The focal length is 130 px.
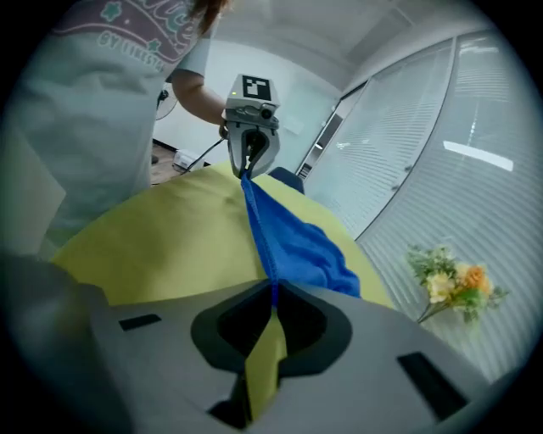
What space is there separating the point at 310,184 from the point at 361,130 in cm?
66.0

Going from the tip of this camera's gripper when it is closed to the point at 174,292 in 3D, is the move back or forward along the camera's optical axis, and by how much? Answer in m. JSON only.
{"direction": "back", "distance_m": 0.023}

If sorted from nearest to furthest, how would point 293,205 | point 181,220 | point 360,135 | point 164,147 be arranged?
point 181,220
point 293,205
point 360,135
point 164,147

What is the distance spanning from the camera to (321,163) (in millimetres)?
1222

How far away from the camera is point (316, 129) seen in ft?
5.864

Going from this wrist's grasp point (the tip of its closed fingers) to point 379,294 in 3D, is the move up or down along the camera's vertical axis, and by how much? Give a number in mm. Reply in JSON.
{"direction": "down", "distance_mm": 140}

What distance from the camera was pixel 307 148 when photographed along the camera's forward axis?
1953 millimetres

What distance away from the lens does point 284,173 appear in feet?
3.594

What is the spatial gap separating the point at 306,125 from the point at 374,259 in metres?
2.157

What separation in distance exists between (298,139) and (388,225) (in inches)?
79.10

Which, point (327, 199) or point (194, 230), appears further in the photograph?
point (327, 199)

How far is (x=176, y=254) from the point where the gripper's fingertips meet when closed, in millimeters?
96

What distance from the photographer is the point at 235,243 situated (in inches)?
6.70

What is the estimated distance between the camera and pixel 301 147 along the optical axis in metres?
1.948

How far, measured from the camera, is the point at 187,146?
1.927 metres

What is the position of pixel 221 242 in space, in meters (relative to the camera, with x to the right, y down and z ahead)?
(-0.069, 0.033, 0.158)

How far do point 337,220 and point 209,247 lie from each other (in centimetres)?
57.2

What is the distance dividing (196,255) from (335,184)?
909 mm

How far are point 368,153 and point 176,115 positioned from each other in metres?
2.982

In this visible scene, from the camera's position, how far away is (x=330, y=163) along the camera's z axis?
1.032 m

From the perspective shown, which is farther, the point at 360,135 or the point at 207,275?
the point at 360,135

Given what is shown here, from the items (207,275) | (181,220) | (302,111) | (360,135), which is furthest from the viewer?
(302,111)

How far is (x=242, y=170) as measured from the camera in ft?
0.576

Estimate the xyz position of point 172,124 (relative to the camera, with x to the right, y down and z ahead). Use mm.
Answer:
(-1912, -1757, 1701)

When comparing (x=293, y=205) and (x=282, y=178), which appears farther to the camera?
(x=282, y=178)

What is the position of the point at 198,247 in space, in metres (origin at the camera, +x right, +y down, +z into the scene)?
(-0.088, 0.035, 0.135)

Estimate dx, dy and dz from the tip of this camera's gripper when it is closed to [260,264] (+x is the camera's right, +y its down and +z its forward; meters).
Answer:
(-0.012, 0.009, 0.055)
